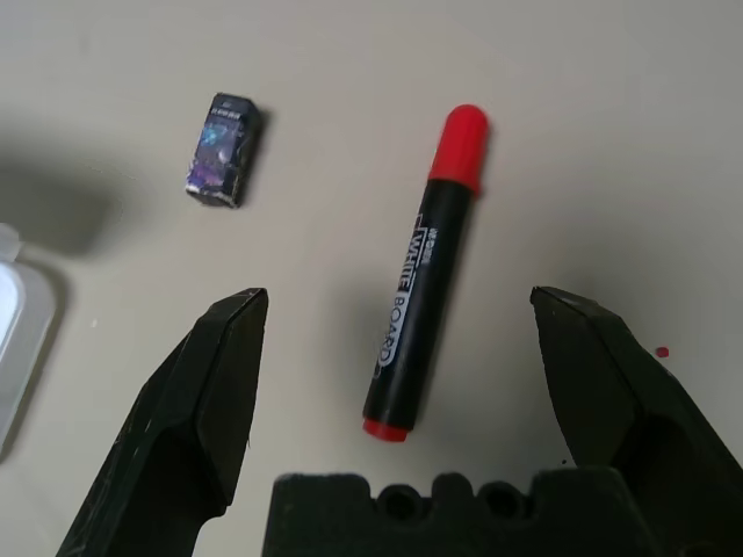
gripper aperture needed for the red-capped black marker? A rough figure will do. 0.02 metres
How long is the red-capped black marker in actual size? A rough figure will do. 0.12 metres
How far does the red-capped black marker lie from the point of view of this shot? A rough figure will do. 0.16 metres
